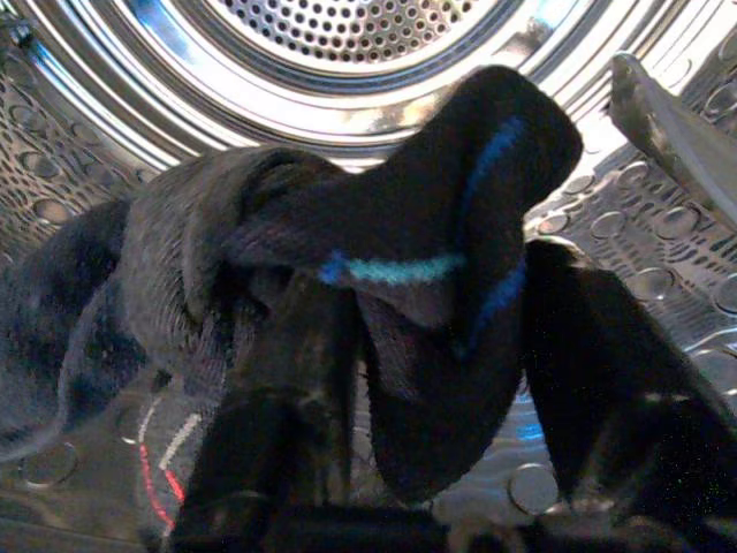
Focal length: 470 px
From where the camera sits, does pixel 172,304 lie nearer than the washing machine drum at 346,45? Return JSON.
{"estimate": true}
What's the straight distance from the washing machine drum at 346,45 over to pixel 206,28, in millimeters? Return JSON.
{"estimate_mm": 132}
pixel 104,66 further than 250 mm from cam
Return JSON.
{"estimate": true}
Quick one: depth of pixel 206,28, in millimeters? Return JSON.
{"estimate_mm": 438}
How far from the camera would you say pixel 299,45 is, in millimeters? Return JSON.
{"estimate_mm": 456}
